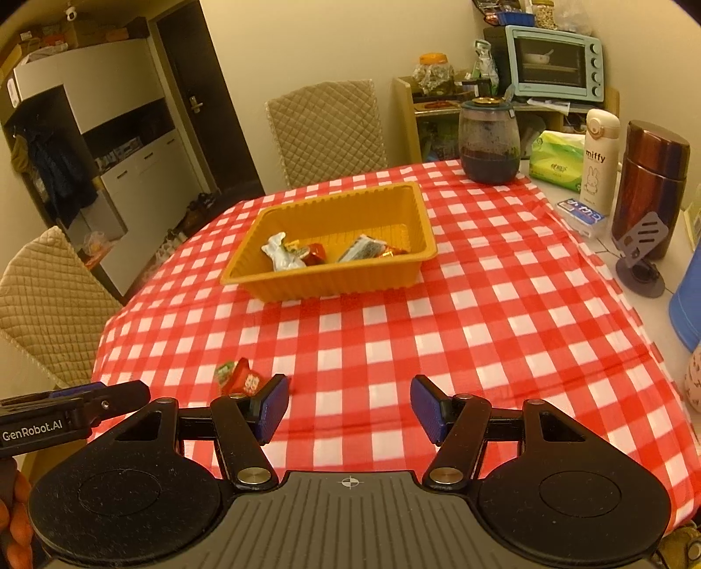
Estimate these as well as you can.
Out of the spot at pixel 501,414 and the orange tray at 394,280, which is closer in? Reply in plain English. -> The spot at pixel 501,414 is closest.
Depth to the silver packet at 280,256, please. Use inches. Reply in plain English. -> Approximately 18.0 inches.
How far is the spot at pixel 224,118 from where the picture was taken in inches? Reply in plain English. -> Depth: 105.0 inches.
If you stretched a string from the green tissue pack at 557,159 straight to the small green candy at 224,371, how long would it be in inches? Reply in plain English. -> approx 27.2 inches
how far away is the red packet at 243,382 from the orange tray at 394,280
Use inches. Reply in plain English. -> Roughly 8.4 inches.
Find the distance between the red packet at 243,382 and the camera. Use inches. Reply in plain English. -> It's roughly 12.8 inches from the lens.
